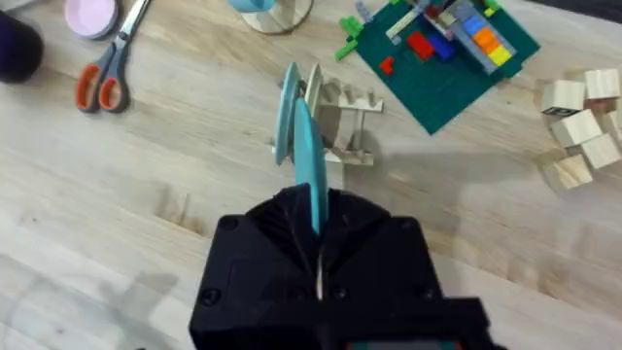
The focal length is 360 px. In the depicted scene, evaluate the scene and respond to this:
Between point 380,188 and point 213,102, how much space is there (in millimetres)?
246

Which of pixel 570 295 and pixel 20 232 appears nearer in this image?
pixel 570 295

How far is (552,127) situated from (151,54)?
0.516 meters

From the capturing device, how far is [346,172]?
1.436 feet

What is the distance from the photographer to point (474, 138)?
415mm

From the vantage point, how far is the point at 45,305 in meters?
0.495

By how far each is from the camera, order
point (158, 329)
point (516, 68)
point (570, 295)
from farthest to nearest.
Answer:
point (158, 329) > point (570, 295) > point (516, 68)

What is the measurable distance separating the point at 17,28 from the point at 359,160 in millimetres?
507

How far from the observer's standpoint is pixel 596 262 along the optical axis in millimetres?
385

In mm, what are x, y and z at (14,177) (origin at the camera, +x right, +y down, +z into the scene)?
(-440, 11, 519)

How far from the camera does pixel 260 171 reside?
45.6 cm

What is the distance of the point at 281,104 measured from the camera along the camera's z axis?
33.2cm

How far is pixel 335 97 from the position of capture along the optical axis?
43.8 centimetres

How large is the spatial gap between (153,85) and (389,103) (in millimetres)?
322

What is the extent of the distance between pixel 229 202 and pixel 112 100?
0.227 m

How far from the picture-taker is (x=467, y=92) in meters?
0.417

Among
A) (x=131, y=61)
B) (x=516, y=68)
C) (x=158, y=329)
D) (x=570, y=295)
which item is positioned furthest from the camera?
(x=131, y=61)

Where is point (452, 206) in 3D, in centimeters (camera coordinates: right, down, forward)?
(16.0, 4.3, 41.4)

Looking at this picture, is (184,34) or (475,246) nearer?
(475,246)

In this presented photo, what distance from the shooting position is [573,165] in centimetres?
36.7

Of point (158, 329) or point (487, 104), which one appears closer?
point (487, 104)

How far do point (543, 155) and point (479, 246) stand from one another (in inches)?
4.96

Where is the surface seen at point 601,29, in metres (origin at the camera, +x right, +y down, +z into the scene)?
(0.322, -0.159, 0.400)
